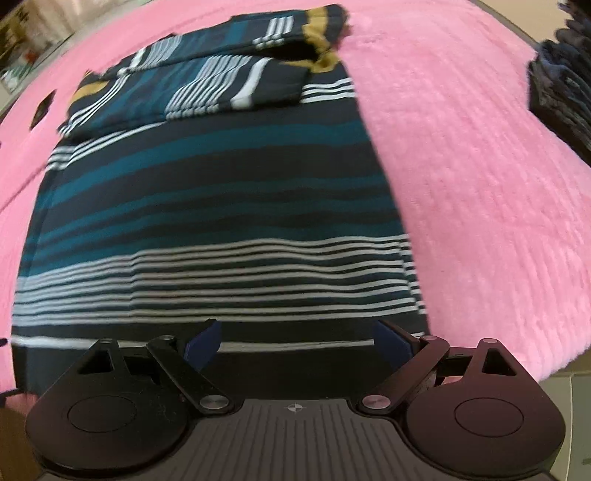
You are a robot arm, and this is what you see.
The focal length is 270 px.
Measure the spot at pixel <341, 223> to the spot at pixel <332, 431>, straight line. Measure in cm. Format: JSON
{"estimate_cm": 16.0}
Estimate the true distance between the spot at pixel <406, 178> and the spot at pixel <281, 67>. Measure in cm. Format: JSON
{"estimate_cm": 20.5}
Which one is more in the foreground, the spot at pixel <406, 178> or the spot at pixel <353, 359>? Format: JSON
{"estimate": "spot at pixel <353, 359>"}
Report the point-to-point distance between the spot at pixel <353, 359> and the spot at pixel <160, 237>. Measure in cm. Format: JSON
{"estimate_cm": 17.2}
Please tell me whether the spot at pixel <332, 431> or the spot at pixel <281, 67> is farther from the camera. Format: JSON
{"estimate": "spot at pixel <281, 67>"}
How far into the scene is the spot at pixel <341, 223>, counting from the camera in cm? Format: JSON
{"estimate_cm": 19.4}
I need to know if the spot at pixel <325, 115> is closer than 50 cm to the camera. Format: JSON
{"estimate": true}
